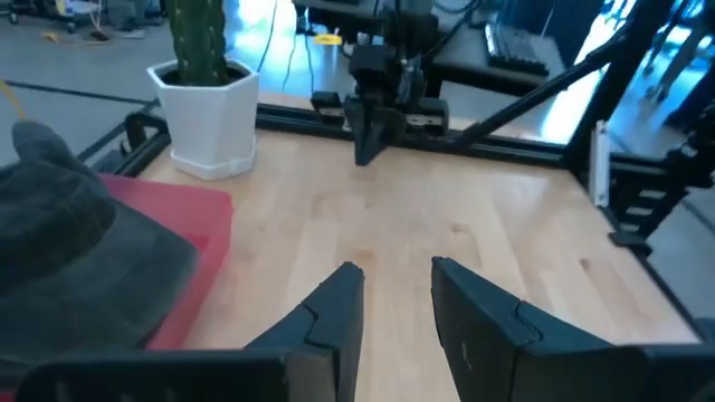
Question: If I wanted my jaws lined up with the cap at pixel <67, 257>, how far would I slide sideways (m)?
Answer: left: 0.219 m

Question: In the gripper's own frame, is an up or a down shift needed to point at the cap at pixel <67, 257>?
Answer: down

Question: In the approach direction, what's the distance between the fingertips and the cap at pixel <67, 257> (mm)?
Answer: 129 mm

